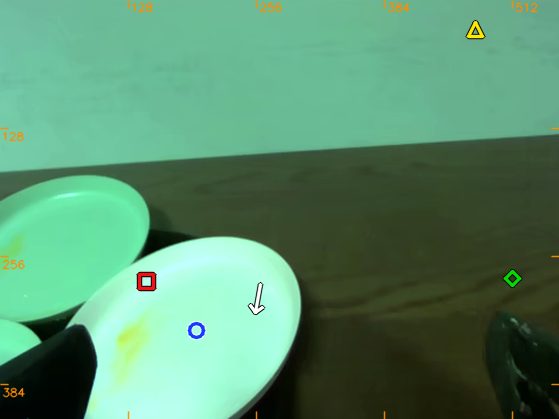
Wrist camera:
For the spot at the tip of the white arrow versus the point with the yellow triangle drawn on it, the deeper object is the point with the yellow triangle drawn on it.
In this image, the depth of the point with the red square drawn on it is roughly 34 centimeters.
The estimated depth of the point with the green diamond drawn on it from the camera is 34 centimeters.
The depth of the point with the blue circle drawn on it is 30 centimeters.
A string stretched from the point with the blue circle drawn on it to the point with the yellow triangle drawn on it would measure 50 centimeters.
